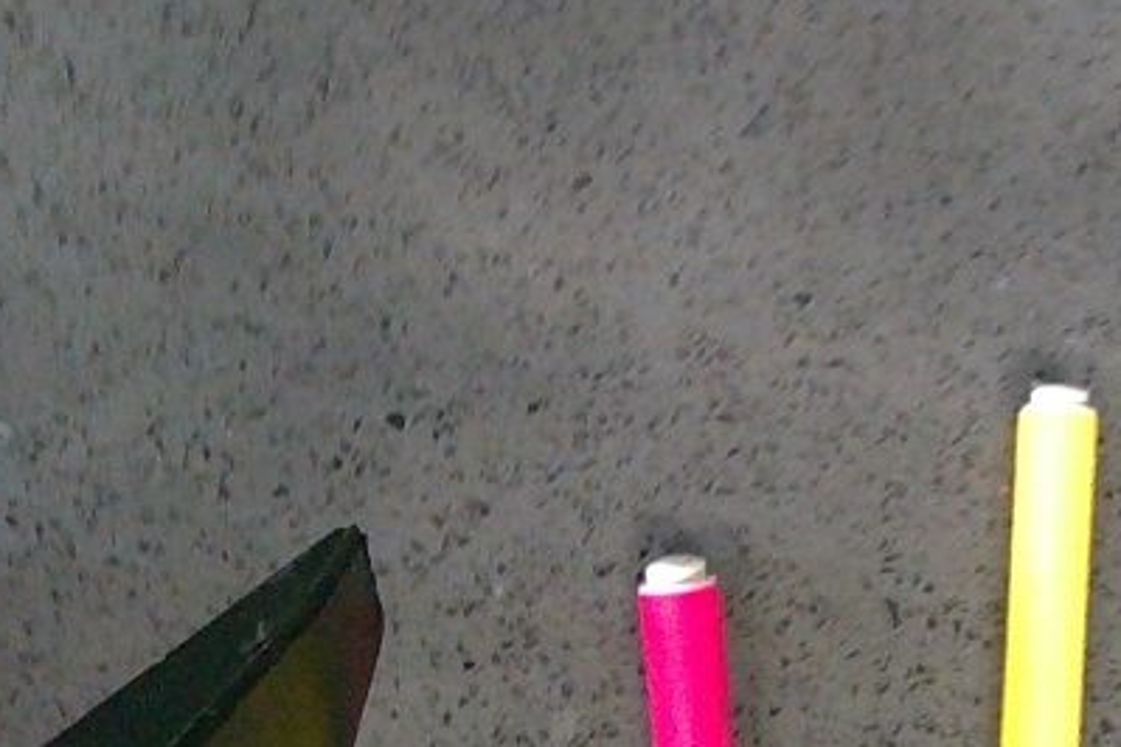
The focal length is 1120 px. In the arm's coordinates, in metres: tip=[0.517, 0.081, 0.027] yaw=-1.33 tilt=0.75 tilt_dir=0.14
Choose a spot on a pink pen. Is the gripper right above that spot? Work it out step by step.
Pink pen: pixel (681, 596)
Spot straight below the gripper: (710, 565)
Error right in the picture ≈ -0.005 m
Error up in the picture ≈ -0.005 m
Picture right, in the arm's axes = (cos(yaw), sin(yaw)) = (cos(-1.33), sin(-1.33)) = (0.238, -0.971)
Picture up, in the arm's axes = (-sin(yaw), cos(yaw)) = (0.971, 0.238)
Move = error right · picture right + error up · picture up = -0.005 · (0.238, -0.971) + (-0.005) · (0.971, 0.238) = (-0.006, 0.004) m
New position = tip + move = (0.517, 0.081) + (-0.006, 0.004) = (0.511, 0.085) m
Length of the move = √((-0.006)² + 0.004²) = 0.007 m
Lined up (within 0.02 m)? 0.007 < 0.02, so yes
